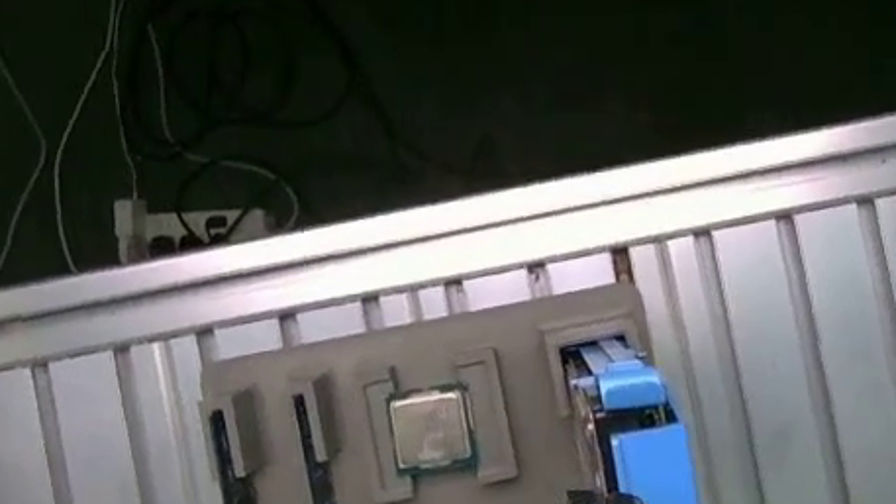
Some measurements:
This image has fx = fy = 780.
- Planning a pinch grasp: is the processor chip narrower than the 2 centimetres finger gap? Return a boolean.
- False
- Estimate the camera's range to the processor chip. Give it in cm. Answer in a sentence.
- The depth is 34.3 centimetres.
